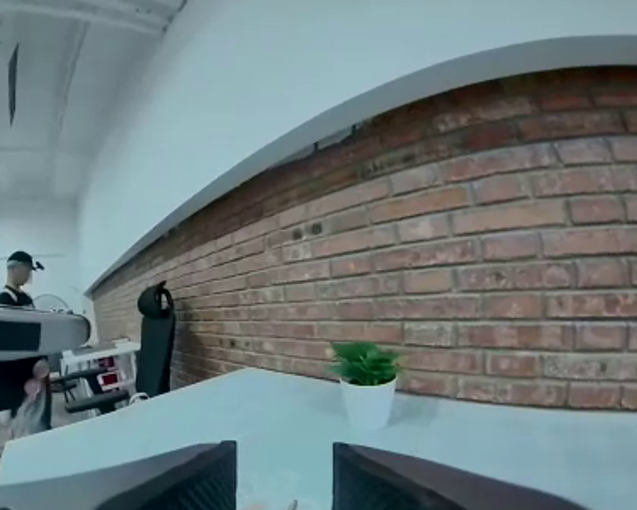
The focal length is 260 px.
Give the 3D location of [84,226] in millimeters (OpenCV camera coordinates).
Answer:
(-2966, -528, 2601)

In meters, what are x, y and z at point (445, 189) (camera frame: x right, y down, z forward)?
(0.275, -0.148, 0.550)

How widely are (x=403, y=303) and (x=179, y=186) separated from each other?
92.8cm

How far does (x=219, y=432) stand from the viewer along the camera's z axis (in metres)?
0.402

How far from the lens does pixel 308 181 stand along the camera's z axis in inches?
29.95

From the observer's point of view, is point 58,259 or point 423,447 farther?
point 58,259

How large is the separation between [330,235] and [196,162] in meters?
0.583

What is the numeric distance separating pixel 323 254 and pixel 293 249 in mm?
110

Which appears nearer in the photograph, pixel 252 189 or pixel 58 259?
pixel 252 189

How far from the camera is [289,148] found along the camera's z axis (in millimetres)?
707

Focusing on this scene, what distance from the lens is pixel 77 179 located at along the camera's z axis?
2.828 m

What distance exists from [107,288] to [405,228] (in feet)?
9.892

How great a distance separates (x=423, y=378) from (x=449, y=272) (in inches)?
9.60

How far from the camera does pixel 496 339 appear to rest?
460 millimetres

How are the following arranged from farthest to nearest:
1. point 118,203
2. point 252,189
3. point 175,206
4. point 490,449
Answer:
point 118,203, point 175,206, point 252,189, point 490,449

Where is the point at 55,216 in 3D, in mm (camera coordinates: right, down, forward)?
(-4009, -855, 2905)

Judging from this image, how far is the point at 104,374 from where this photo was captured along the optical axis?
3.984 ft

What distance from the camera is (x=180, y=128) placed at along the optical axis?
983mm

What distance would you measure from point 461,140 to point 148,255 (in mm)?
1707

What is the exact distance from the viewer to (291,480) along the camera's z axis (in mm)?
273

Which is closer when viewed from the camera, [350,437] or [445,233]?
[350,437]

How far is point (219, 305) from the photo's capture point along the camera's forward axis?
3.234 feet

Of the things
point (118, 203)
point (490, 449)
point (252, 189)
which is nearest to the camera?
point (490, 449)
